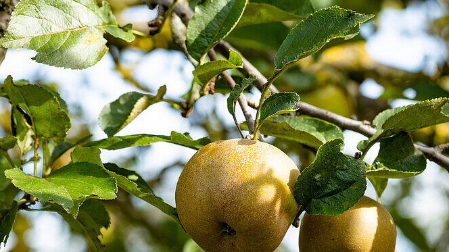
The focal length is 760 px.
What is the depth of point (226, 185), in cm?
40.3
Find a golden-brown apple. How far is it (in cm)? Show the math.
Pixel: (238, 198)
Edges: (195, 240), (282, 152)
Size in pixels = √((282 − 195)² + (240 − 152)²) = 124 px
Actual size ≈ 6.7 cm
Distance = focal length × actual size ÷ size in pixels = 760 × 6.7 ÷ 124 = 41.1 cm
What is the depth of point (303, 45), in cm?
42.7
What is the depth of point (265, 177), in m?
0.407
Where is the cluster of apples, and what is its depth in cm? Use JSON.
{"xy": [329, 246], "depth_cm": 44.3}
